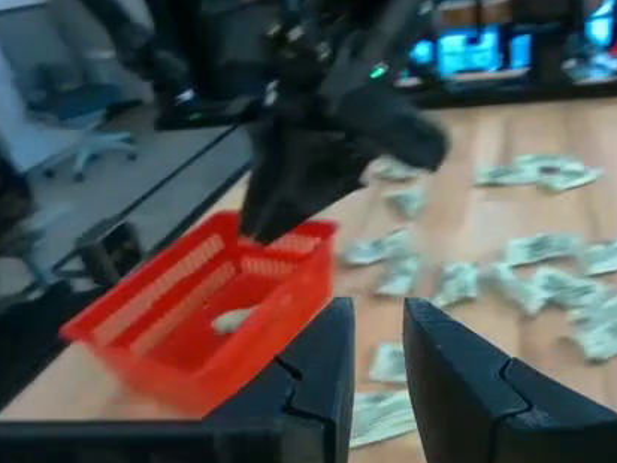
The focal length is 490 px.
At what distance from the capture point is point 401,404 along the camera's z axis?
25.3 centimetres

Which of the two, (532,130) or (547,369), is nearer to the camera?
(547,369)

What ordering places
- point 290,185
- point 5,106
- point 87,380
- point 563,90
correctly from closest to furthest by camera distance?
point 290,185
point 87,380
point 563,90
point 5,106

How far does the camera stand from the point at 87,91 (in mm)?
3782

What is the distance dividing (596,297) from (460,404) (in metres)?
0.270

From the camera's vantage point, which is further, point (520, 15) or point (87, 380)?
point (520, 15)

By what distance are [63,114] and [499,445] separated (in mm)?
3993

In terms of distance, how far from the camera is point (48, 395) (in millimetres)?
332

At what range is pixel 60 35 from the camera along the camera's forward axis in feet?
12.059

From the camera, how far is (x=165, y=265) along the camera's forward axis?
1.146 ft

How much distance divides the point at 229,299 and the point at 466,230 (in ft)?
0.657

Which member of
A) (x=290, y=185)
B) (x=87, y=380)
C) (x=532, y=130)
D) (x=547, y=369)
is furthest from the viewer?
(x=532, y=130)

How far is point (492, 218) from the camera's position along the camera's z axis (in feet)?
1.334

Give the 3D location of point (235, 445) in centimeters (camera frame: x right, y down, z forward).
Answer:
(-0.5, 1.5, 3.5)

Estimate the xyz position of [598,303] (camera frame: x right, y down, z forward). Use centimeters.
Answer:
(17.9, 4.5, 28.8)

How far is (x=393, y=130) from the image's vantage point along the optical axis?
254 mm

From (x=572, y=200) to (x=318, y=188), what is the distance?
0.241m

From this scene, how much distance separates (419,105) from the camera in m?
0.688

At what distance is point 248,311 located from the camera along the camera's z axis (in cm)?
35.2

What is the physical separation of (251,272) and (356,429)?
0.577ft

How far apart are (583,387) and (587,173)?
255 mm

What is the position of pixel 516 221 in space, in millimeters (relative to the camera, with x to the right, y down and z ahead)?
(172, -8, 394)
